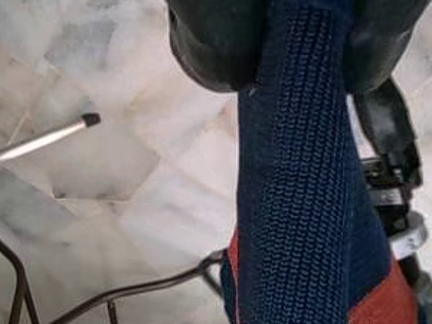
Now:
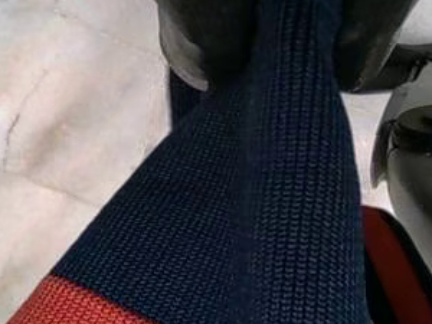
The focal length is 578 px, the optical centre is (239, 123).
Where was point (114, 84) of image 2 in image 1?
out of view
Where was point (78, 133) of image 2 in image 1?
hidden
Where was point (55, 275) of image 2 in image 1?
on the gripper
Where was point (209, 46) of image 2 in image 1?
on the gripper
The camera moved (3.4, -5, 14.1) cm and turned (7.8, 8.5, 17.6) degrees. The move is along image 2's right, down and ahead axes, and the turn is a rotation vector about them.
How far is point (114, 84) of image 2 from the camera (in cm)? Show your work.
Match in image 1: out of view, so can't triangulate
Depth ≈ 78.8 cm
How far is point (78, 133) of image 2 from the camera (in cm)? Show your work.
Match in image 1: hidden, so can't triangulate
Depth ≈ 81.5 cm
